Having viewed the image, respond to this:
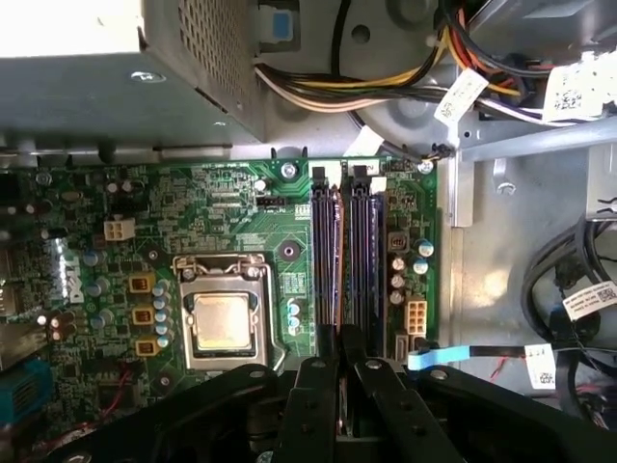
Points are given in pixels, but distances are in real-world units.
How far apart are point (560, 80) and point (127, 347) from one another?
0.235 meters

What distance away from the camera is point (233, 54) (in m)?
0.132

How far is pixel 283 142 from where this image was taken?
0.209 metres

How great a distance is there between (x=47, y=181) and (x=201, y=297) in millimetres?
104

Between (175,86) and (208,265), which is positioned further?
(208,265)

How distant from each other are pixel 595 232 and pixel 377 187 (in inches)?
4.74

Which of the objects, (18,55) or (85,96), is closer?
(18,55)

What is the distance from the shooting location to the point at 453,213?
0.212 meters

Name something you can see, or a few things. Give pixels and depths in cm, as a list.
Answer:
- silver processor socket (223, 322): 21.0 cm
- green motherboard (222, 193): 20.5 cm

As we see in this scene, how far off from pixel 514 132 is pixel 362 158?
83 millimetres

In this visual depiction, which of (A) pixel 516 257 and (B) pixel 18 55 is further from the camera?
(A) pixel 516 257

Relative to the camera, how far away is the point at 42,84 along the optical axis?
77mm

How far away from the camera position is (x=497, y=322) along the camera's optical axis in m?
0.231

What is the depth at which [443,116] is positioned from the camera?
0.176 metres

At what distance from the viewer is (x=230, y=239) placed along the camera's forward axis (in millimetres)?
208

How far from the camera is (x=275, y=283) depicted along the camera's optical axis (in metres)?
0.212

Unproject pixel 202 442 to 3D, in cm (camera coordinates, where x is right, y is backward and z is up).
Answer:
(-2.6, -9.3, -5.1)

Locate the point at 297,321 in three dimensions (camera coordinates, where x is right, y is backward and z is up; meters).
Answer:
(-0.006, -0.208, -0.047)
